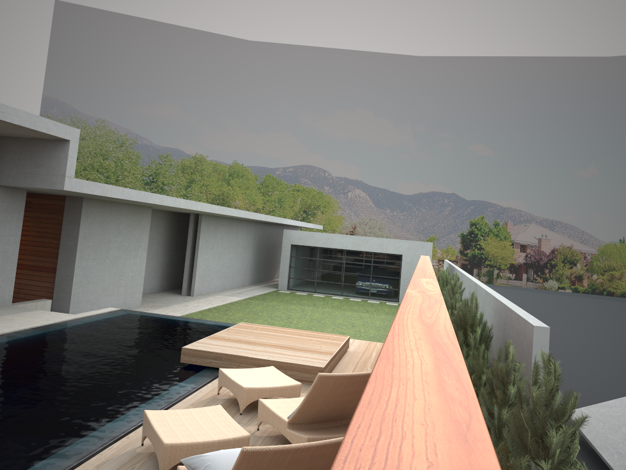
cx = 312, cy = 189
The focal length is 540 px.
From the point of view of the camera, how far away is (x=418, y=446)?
53cm

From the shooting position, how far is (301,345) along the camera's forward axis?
327 inches

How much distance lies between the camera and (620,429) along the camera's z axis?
8.47m

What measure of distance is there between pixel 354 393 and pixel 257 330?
471 cm

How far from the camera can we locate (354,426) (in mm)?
575

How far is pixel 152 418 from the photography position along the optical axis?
456cm

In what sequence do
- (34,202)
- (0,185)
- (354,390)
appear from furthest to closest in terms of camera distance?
(34,202) > (0,185) > (354,390)

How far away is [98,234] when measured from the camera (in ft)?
44.4

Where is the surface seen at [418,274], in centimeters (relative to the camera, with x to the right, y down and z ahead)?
(71, 57, 363)

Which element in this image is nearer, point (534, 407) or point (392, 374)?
point (392, 374)

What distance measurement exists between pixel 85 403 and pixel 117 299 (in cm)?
942

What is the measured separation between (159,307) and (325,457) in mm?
14018

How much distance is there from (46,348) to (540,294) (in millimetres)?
43402

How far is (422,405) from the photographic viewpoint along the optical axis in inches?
26.4

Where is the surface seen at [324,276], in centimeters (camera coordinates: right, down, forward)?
(54, 396, 2469)

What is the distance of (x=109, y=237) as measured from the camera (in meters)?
14.0

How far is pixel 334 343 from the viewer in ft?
28.6

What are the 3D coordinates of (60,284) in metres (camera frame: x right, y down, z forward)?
(-5.94, 2.23, 12.73)

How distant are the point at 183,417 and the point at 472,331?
551 cm

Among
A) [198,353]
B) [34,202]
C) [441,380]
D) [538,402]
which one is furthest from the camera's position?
[34,202]

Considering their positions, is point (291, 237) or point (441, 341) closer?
point (441, 341)

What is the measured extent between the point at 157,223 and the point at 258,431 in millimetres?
15136

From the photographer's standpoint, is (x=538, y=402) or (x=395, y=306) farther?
(x=395, y=306)
